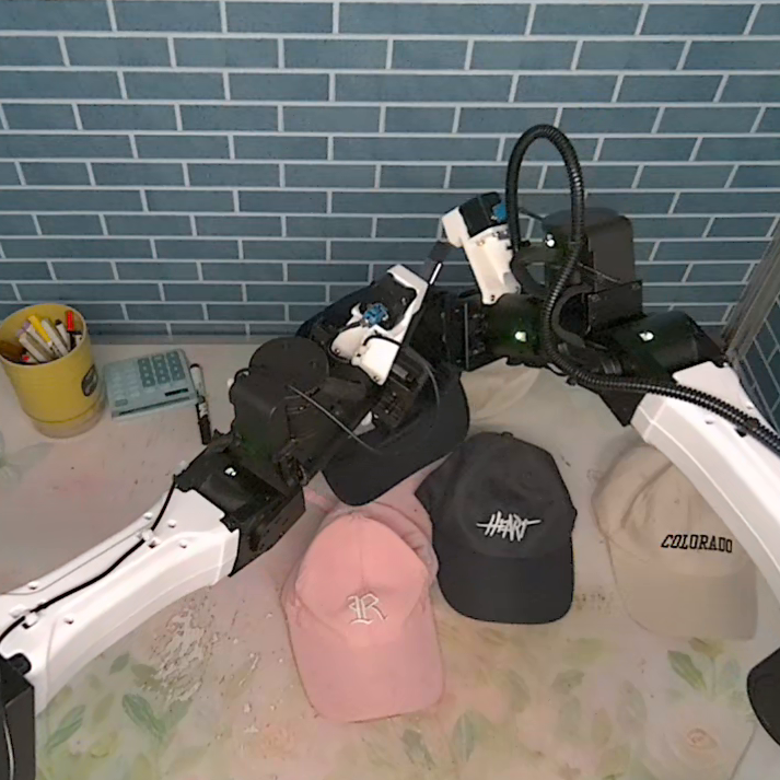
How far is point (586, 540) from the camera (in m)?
1.019
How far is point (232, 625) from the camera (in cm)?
93.9
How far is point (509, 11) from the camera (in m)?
0.887
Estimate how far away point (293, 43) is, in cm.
91.6
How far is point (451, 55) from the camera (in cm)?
92.4
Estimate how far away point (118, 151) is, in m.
1.019
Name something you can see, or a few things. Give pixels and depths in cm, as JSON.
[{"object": "beige baseball cap with text", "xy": [666, 556], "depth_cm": 95.4}, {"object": "teal desk calculator", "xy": [137, 385], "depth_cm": 114.9}, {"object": "yellow pen holder cup", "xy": [50, 368], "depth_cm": 101.0}]
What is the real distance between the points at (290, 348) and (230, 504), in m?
0.121
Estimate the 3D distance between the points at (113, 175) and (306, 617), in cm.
61.2
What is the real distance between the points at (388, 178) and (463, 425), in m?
0.369
